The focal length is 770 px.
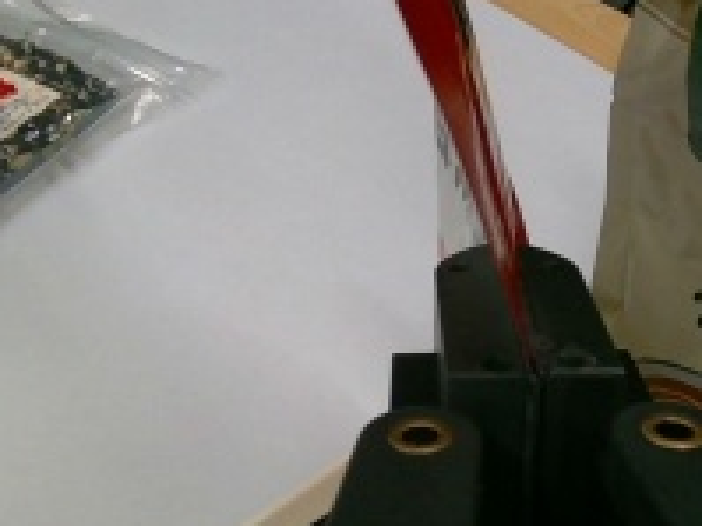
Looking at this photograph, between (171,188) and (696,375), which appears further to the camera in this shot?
(171,188)

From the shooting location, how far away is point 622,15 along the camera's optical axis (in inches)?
19.68

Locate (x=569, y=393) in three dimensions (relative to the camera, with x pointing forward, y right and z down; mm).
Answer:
(76, 22, 13)

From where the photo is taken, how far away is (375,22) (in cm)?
49.7

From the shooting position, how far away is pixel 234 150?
17.07 inches

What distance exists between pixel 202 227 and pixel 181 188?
0.112ft

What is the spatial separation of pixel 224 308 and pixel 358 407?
84mm

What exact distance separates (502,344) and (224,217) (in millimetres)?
330

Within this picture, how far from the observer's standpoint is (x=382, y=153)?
16.39 inches

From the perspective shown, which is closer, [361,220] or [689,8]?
[689,8]

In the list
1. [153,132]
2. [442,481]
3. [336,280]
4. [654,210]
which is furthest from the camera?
[153,132]

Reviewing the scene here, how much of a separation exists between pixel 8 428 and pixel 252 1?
32.3 cm

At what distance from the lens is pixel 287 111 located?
1.477ft

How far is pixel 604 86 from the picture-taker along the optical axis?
426mm

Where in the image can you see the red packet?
[449, 58]

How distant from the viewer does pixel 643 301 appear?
0.812ft

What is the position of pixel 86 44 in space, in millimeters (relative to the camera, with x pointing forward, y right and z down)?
(500, -164, -138)

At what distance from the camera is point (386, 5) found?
50.8cm
